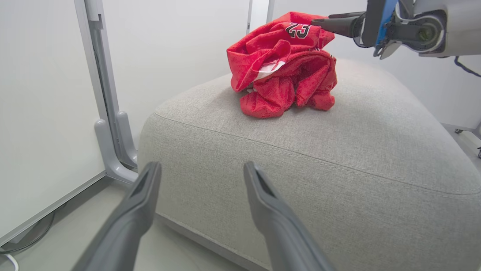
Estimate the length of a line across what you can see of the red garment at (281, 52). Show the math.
Physical size ≈ 14.2 cm
Opposite edges: (277, 19), (288, 108)
Apparent size = √((288 − 277)² + (108 − 19)²) = 90 px
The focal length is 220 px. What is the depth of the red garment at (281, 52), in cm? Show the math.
Depth = focal length × physical size / apparent size = 220 × 14.2 / 90 = 34.7 cm
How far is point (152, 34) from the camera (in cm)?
68.5
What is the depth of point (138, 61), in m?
0.670
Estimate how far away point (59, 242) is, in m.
0.534
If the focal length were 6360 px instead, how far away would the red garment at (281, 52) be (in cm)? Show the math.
Depth = focal length × physical size / apparent size = 6360 × 14.2 / 90 = 1003.5 cm
